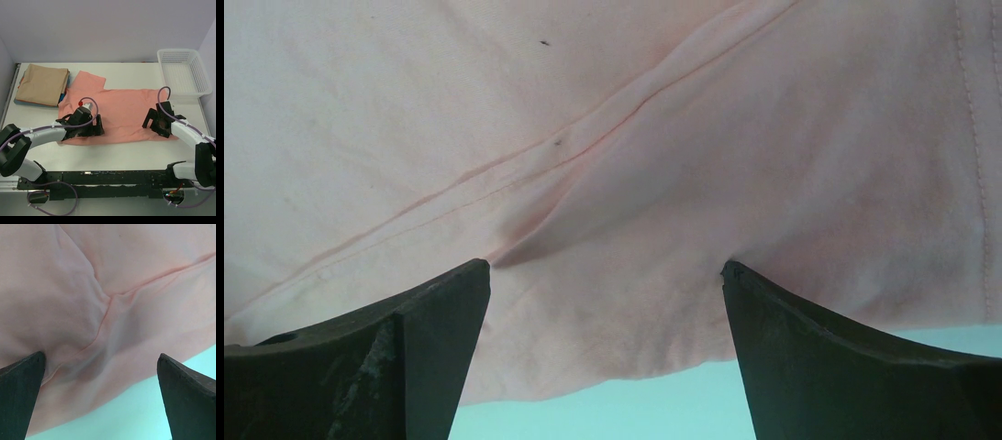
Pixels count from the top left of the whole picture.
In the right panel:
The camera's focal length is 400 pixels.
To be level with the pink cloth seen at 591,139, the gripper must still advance 3.1 centimeters.
